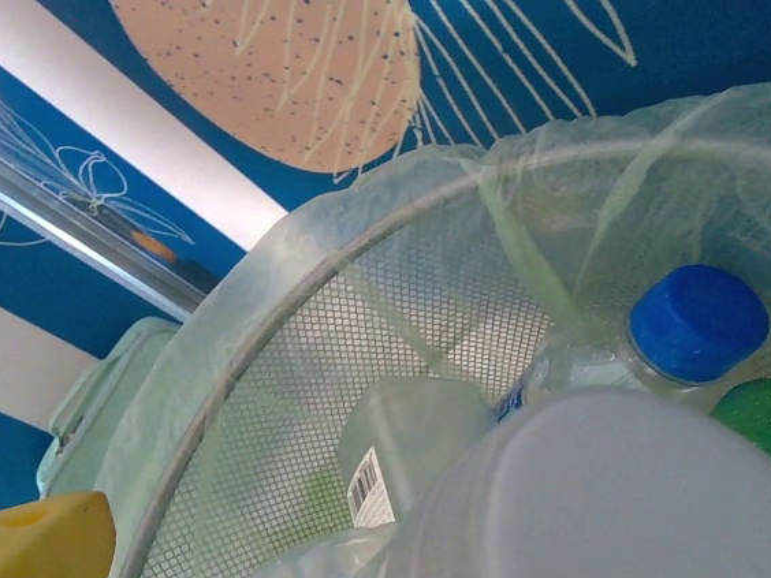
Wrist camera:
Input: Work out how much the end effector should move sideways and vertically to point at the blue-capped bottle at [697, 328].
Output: Move 3.8 inches to the right and 0.2 inches up.
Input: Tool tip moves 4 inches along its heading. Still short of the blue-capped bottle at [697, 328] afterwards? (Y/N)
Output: N.
